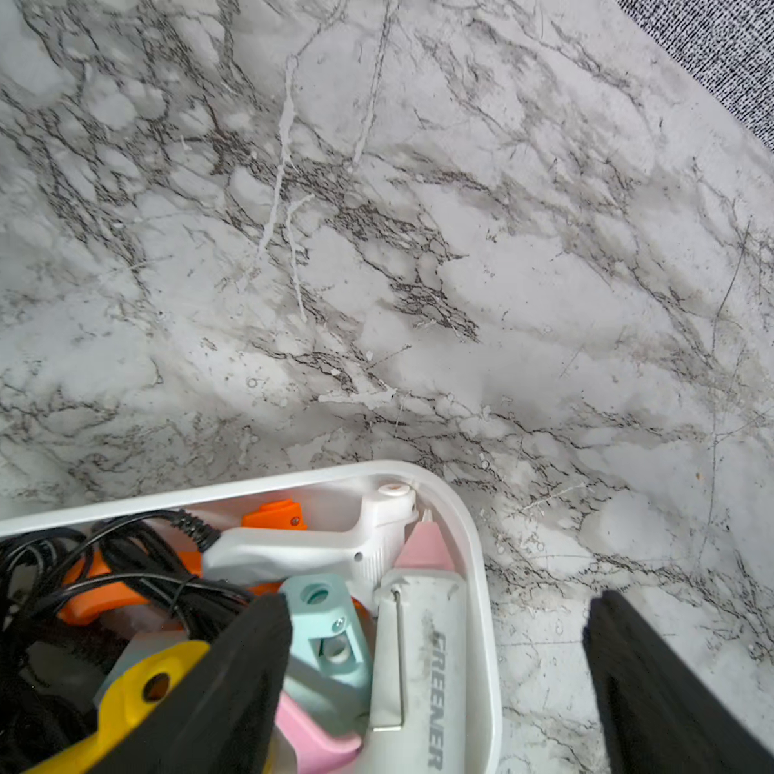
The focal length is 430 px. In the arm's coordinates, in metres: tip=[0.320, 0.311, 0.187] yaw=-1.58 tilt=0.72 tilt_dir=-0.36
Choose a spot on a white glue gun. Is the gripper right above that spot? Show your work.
White glue gun: at (251, 557)
Where the gripper would land: (365, 536)
Gap right in the picture ~ -0.052 m
Gap up in the picture ~ -0.006 m
Picture right, in the arm's axes = (cos(yaw), sin(yaw)) = (cos(-1.58), sin(-1.58)) = (-0.009, -1.000)
Picture up, in the arm's axes = (-sin(yaw), cos(yaw)) = (1.000, -0.009)
Move = gap right * picture right + gap up * picture up = -0.052 * (-0.009, -1.000) + (-0.006) * (1.000, -0.009) = (-0.006, 0.052) m
Target = tip + move = (0.320, 0.311) + (-0.006, 0.052) = (0.314, 0.363) m
Distance to move = sqrt((-0.006)**2 + 0.052**2) = 0.052 m
Lined up (within 0.02 m)? 0.052 >= 0.02, so no
